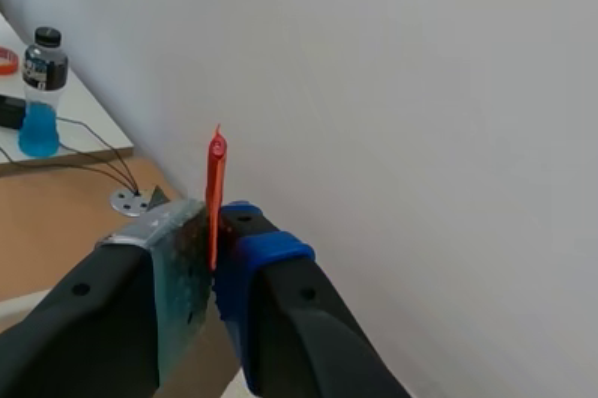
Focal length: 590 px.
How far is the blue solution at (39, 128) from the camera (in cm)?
102.7
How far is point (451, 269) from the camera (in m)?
0.678
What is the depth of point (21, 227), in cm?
89.5
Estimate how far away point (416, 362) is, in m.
0.744
